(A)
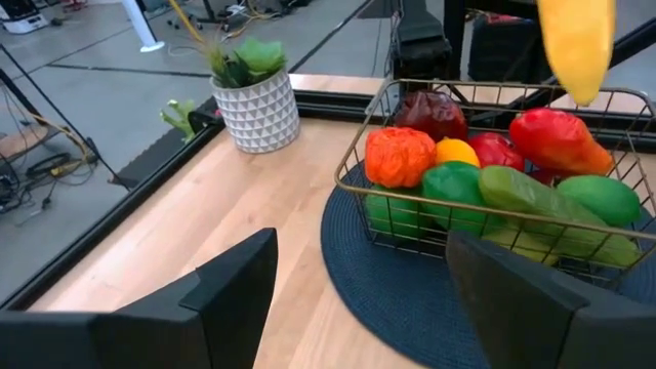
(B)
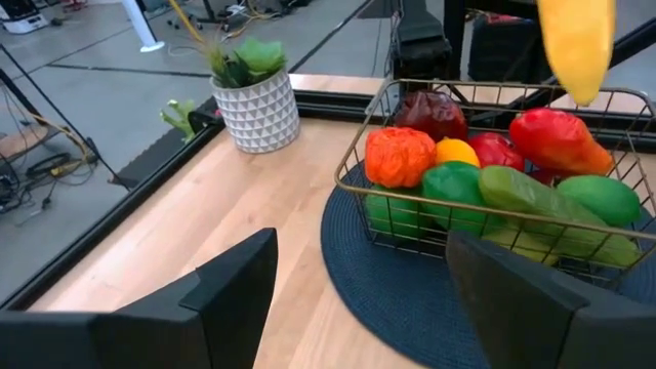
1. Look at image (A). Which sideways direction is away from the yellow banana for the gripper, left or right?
left
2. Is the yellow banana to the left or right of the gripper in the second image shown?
right
